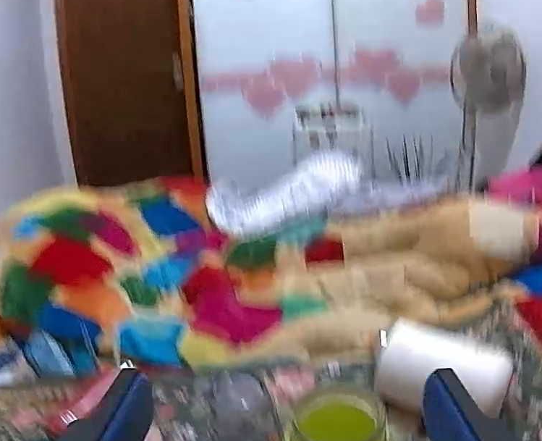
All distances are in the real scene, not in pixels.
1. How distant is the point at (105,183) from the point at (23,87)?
0.90 m.
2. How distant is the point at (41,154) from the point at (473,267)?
2.56 m.
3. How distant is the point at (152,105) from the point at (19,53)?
0.94 m.
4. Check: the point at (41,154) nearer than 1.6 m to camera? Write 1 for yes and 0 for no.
0
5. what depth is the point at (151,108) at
2.74 m.
